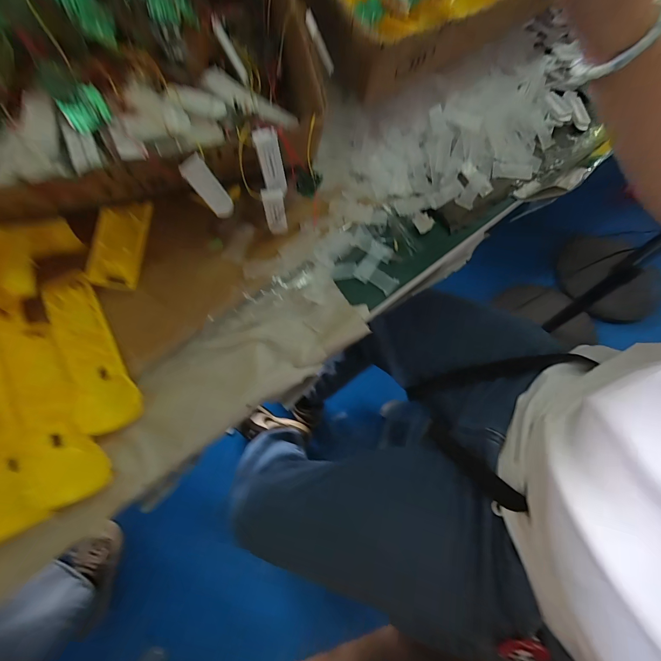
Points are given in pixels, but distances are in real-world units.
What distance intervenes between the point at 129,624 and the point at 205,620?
199mm

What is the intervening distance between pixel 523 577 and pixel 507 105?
544 millimetres

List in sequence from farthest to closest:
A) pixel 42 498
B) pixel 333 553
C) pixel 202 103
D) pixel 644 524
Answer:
pixel 333 553 → pixel 202 103 → pixel 42 498 → pixel 644 524

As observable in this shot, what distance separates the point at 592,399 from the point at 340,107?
41.7cm

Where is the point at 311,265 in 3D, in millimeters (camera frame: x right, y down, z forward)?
(-20, -70, 352)

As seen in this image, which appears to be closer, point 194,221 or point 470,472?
point 194,221

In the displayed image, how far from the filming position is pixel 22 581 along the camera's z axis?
0.883 feet

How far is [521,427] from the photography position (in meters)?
0.389

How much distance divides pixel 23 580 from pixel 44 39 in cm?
43.3

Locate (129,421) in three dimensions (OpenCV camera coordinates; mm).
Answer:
(-182, 83, 297)

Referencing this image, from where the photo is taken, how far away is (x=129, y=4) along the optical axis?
30.6cm

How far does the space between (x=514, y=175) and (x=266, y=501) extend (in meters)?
0.540

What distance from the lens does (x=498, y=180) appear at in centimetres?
40.9

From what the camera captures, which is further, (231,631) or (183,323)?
(231,631)

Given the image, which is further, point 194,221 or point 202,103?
point 194,221

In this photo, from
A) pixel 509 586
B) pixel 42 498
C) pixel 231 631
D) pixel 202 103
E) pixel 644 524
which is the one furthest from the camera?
pixel 231 631

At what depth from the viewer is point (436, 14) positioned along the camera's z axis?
332mm

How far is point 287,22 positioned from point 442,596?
2.077 ft

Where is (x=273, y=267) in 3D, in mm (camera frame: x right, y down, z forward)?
(-61, -68, 349)

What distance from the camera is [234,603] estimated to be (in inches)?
39.52

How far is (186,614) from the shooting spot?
36.71 inches

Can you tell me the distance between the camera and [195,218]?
14.10 inches

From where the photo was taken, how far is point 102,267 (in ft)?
1.069
